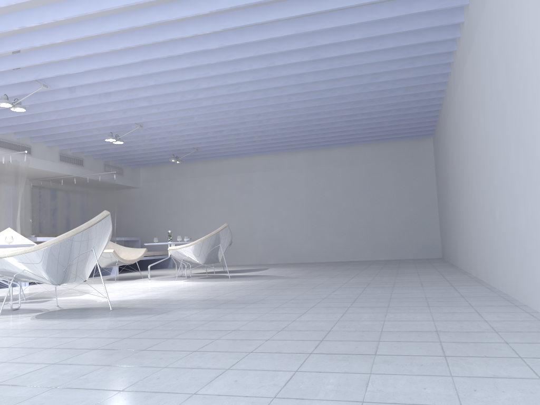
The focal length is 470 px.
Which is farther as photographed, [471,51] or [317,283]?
[317,283]

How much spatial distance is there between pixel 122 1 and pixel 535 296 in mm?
3682

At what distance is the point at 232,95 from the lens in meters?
6.57

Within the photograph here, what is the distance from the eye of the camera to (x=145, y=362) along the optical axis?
1.84m

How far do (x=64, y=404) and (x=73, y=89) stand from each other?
548 cm

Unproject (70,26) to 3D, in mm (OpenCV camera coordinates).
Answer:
(-1878, -1659, 4412)

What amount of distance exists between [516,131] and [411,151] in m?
7.41

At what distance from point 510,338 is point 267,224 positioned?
888cm

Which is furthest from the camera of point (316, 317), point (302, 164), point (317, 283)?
point (302, 164)

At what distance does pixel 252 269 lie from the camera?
27.7 ft

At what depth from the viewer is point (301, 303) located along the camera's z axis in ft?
11.1

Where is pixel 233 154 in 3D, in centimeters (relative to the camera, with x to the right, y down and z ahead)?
(-83, -110, 1065)

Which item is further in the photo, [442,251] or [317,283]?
[442,251]

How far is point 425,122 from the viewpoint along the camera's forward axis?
8500mm

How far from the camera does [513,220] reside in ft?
9.88

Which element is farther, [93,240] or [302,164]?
[302,164]

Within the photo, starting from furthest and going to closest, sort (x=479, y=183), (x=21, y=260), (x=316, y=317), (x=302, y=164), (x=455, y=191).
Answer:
1. (x=302, y=164)
2. (x=455, y=191)
3. (x=479, y=183)
4. (x=21, y=260)
5. (x=316, y=317)

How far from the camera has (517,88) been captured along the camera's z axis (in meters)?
2.68

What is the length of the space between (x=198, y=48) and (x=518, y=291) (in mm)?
3650

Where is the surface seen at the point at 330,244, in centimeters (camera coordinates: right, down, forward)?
(133, 94, 1033)

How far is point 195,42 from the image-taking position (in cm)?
481

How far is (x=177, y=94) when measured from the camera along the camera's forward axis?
641 cm

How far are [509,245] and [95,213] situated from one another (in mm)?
7744
